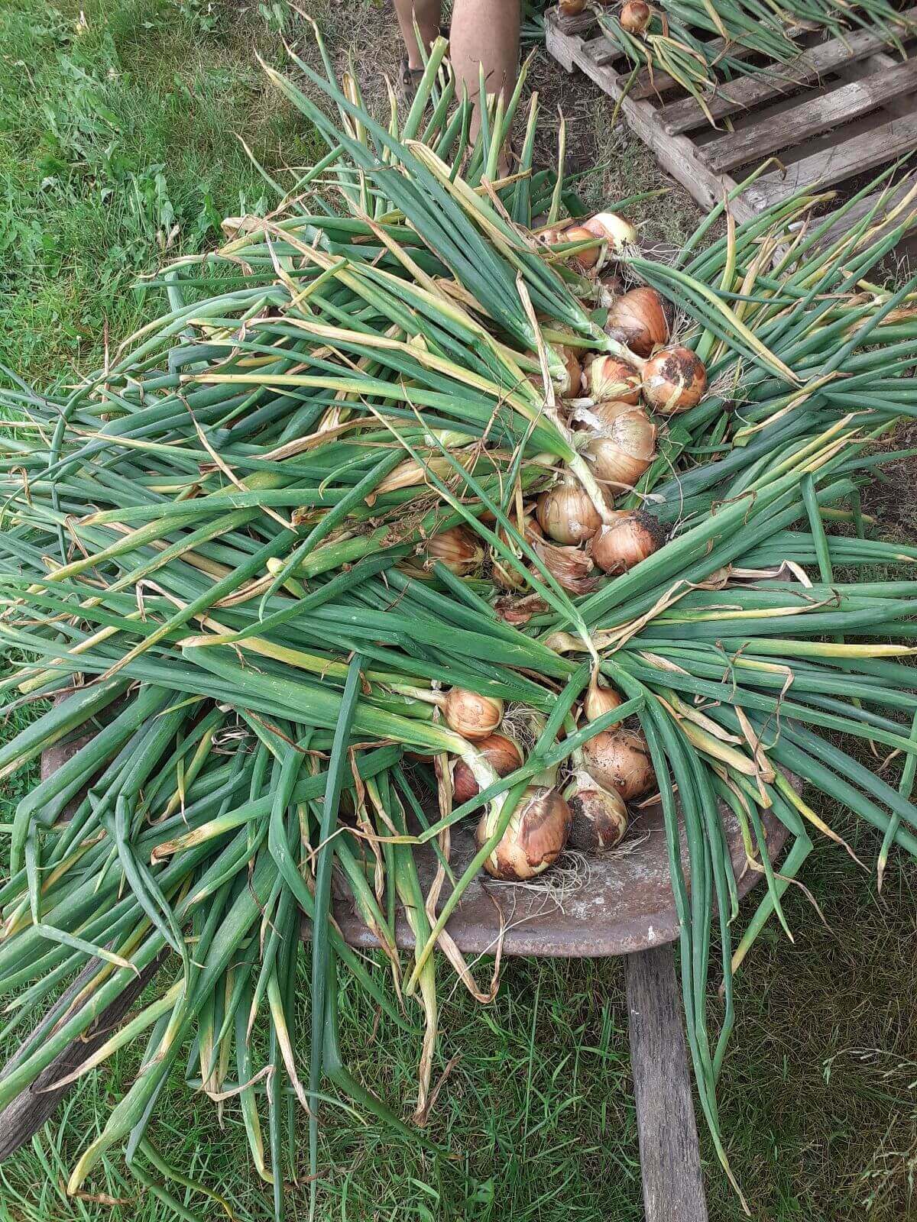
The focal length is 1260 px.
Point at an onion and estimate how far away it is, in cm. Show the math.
Location: (527, 835)
Opposite edges: (490, 874), (562, 800)
Size in pixels = sqrt((562 - 490)**2 + (874 - 800)**2) = 103 px
Real size ~ 9.0 cm
Distance = focal length * real size / size in pixels = 1260 * 9.0 / 103 = 110.1 cm
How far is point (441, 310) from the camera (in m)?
1.163
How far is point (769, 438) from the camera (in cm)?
119.8
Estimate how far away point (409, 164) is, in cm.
118.1
